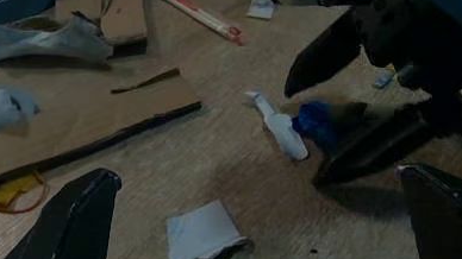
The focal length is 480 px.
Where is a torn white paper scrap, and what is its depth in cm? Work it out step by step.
Pixel: (204, 234)
Opposite edges: (167, 250), (232, 221)
Size in pixels = sqrt((232 - 167)**2 + (250 - 221)**2) = 71 px
Real size ~ 3.7 cm
Distance from the camera = focal length * real size / size in pixels = 480 * 3.7 / 71 = 25.0 cm
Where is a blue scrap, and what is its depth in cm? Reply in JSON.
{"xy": [316, 122], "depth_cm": 28.9}
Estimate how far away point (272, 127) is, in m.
0.30
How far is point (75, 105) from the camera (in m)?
0.33
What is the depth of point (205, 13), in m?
0.41
